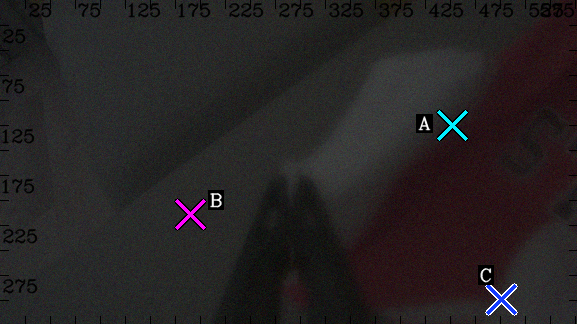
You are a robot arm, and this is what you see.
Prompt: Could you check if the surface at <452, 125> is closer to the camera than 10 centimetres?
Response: No.

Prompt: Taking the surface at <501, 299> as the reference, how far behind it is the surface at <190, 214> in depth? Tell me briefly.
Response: 12.9 centimetres more distance.

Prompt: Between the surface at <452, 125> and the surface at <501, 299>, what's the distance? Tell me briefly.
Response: The distance is about 8.3 centimetres.

